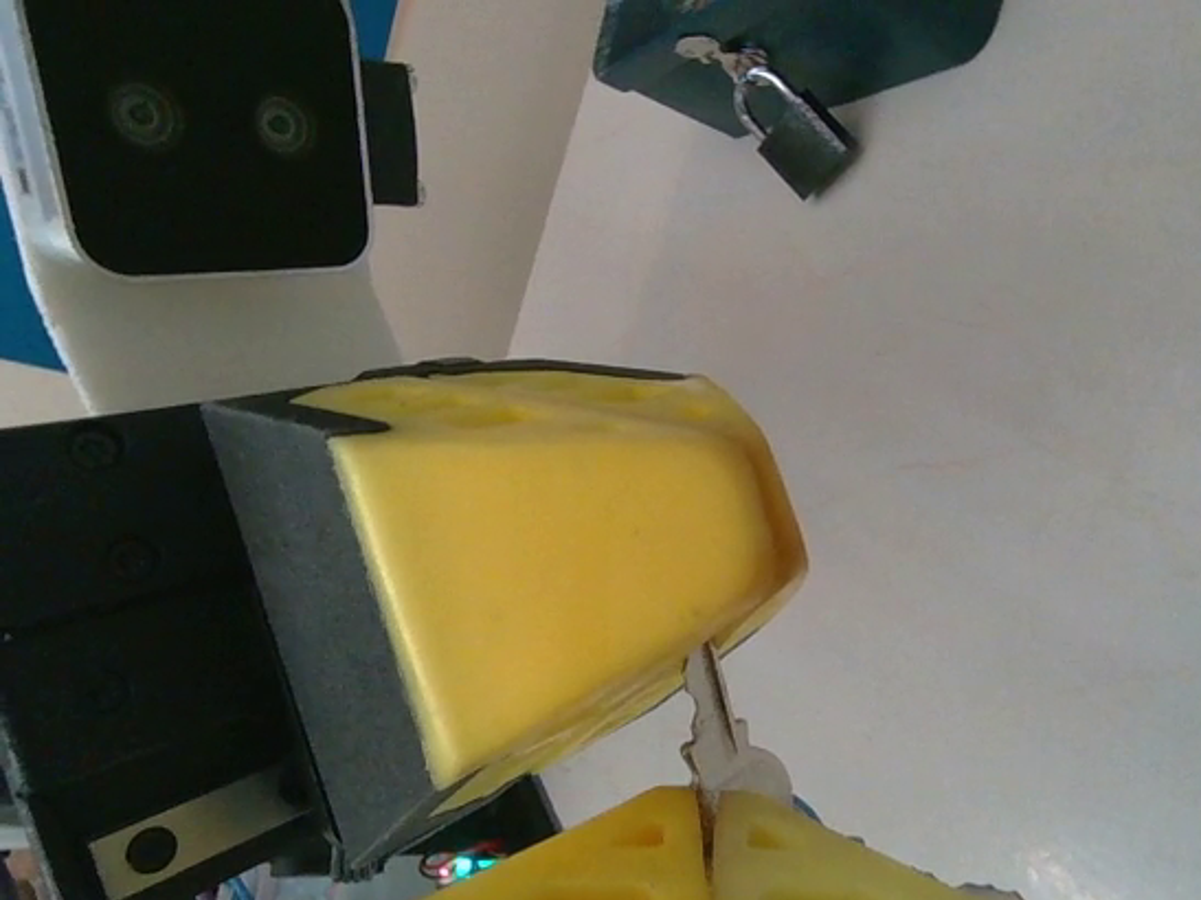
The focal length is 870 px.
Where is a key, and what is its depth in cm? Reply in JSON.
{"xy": [725, 762], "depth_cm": 9.4}
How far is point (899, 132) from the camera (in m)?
0.313
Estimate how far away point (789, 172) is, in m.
0.341
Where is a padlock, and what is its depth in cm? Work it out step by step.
Location: (806, 143)
Opposite edges: (738, 78), (837, 177)
Apparent size = √((837 − 738)² + (177 − 78)²) = 140 px
Real size ≈ 5.5 cm
Depth = focal length × real size / apparent size = 870 × 5.5 / 140 = 34.2 cm
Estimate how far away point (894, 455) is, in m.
0.287
